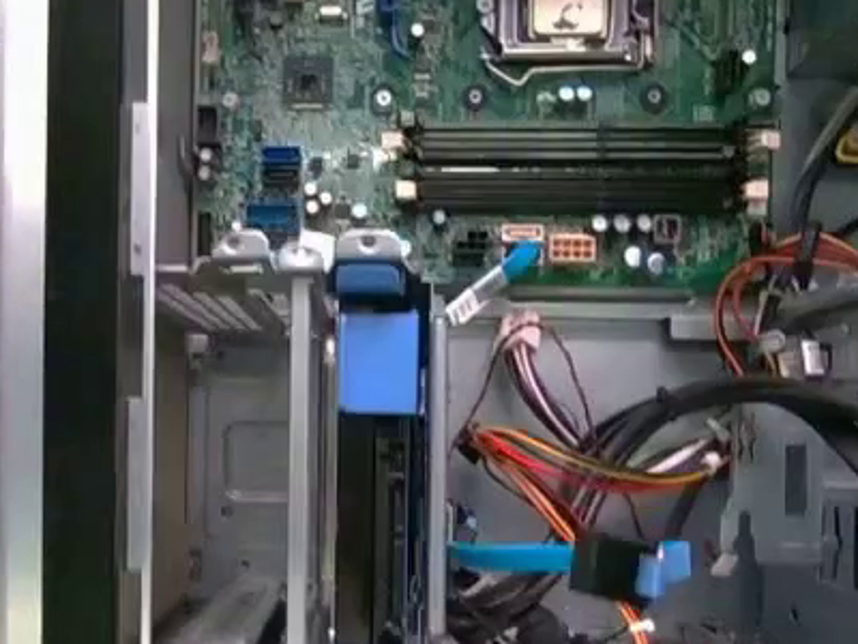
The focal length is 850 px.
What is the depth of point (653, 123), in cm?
35.5
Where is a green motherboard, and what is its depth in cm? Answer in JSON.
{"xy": [348, 35], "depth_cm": 36.6}
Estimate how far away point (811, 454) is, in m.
0.32
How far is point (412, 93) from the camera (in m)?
0.36
